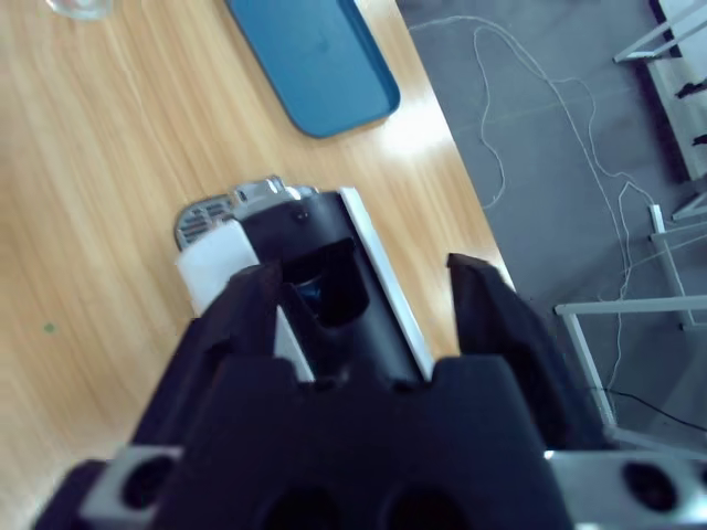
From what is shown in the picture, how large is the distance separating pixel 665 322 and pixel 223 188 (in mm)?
2960

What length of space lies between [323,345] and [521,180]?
1.88m

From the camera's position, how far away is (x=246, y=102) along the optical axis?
0.36 m

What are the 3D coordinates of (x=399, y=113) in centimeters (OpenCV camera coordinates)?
(5.2, -23.6, 46.2)

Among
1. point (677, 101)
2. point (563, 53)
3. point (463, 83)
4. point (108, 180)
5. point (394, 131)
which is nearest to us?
point (108, 180)

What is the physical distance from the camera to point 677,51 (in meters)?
2.76

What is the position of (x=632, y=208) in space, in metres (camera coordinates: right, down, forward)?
(1.846, -0.493, 2.218)

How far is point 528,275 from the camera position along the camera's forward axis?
1652mm

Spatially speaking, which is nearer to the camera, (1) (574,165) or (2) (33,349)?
(2) (33,349)

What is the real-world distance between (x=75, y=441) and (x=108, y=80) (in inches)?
12.88

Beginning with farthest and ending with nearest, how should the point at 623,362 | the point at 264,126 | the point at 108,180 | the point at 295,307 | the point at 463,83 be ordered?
the point at 623,362, the point at 463,83, the point at 264,126, the point at 108,180, the point at 295,307

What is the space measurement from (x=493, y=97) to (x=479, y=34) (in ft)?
1.17

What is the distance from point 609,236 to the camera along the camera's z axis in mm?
2037

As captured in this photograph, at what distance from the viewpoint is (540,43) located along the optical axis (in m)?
1.98

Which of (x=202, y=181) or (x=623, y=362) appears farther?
(x=623, y=362)

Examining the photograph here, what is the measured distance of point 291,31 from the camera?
1.309 feet

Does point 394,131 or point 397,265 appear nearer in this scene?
point 397,265

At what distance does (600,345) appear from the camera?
6.077 feet

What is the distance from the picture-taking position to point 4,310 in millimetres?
253

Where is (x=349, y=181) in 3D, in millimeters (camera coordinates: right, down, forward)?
(-16, -124, 411)

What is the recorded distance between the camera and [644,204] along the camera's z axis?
7.567 ft

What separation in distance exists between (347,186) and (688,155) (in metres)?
3.62

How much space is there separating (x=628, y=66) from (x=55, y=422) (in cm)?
369.6
